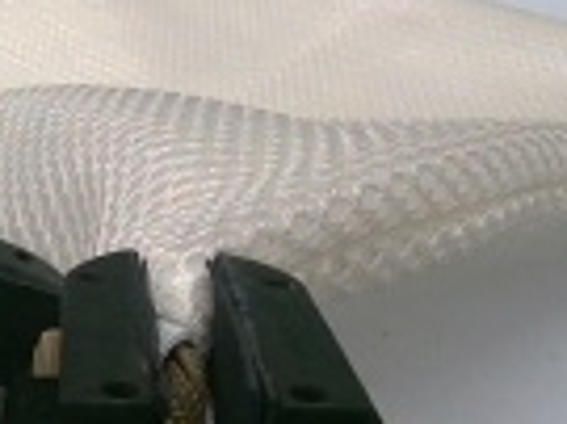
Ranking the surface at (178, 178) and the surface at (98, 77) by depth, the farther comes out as the surface at (98, 77).
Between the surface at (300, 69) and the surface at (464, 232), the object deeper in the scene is the surface at (300, 69).
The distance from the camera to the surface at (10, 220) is 18.2 cm.
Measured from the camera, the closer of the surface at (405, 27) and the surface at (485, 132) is the surface at (485, 132).
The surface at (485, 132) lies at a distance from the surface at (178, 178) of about 6.6 cm.
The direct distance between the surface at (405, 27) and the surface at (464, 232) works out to 18.8 cm.
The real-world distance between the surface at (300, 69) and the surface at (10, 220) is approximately 17.5 cm.
